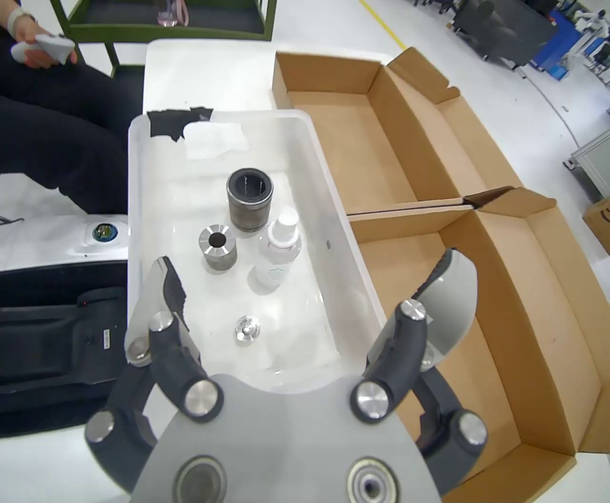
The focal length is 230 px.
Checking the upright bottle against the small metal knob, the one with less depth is the upright bottle.
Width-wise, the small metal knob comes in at 3 centimeters.
